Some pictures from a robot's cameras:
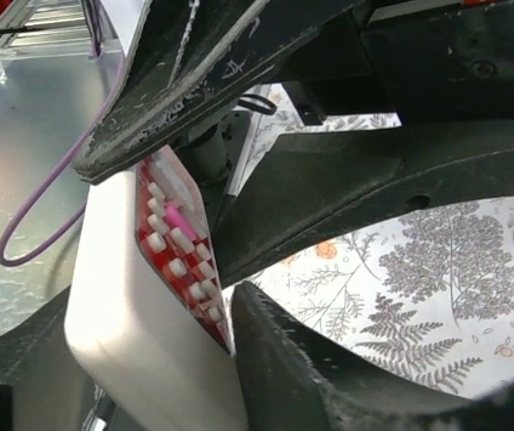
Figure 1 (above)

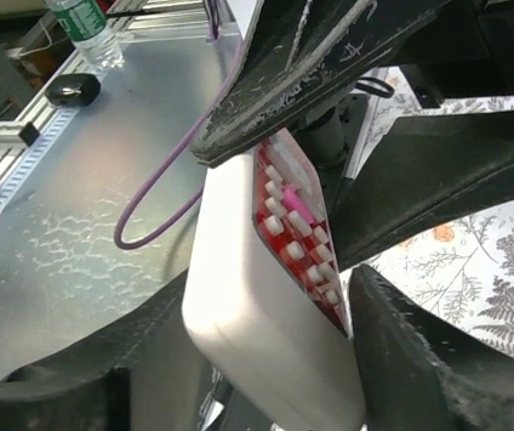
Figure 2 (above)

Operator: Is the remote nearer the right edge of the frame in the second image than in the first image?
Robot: yes
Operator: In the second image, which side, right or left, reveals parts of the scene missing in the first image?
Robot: left
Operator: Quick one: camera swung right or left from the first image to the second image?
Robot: left
